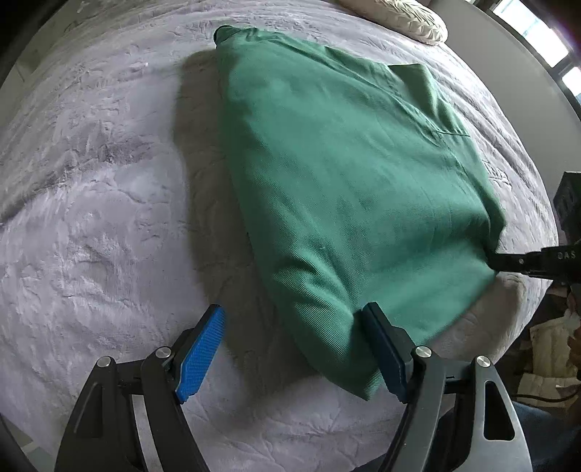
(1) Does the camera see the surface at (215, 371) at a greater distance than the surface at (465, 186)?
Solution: nope
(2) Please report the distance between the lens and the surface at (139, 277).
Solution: 0.134 m
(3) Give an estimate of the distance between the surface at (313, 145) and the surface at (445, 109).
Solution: 0.196 m
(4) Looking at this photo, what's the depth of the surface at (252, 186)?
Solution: 0.125 m
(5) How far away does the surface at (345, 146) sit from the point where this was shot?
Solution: 0.139 m
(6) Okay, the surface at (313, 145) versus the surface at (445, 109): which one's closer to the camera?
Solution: the surface at (313, 145)
